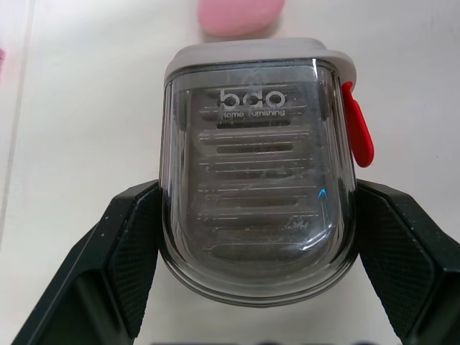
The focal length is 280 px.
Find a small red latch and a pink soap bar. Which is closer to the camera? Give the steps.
Small red latch: at (358, 132), depth ~ 10.2 cm
Pink soap bar: at (221, 17), depth ~ 16.7 cm
Compare the depths: 10.2 < 16.7
Closer: small red latch
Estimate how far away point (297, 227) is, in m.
0.084
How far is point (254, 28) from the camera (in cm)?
16.6
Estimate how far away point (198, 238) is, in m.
0.085
